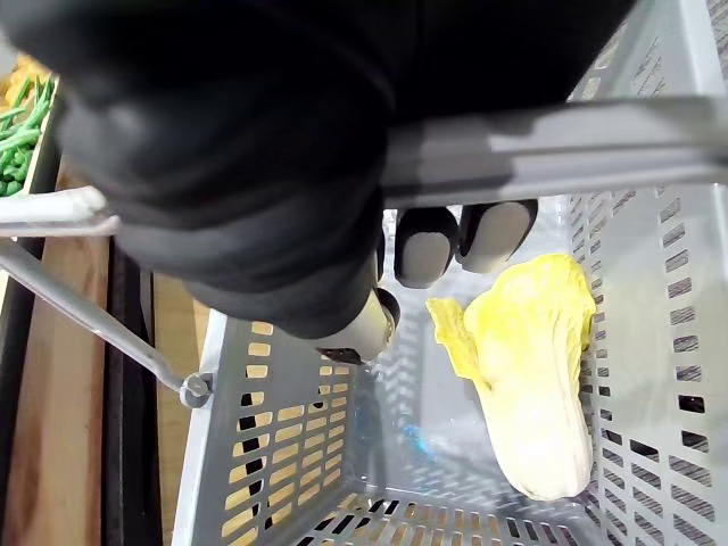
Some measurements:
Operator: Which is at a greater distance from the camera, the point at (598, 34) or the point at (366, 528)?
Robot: In terms of distance to the camera, between the point at (598, 34) and the point at (366, 528) the larger belongs to the point at (366, 528).
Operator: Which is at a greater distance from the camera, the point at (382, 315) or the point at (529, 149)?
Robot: In terms of distance to the camera, between the point at (382, 315) and the point at (529, 149) the larger belongs to the point at (382, 315).
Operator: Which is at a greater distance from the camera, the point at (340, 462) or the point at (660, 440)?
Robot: In terms of distance to the camera, between the point at (340, 462) and the point at (660, 440) the larger belongs to the point at (340, 462).
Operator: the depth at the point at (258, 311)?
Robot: The estimated depth of the point at (258, 311) from the camera is 69 millimeters.
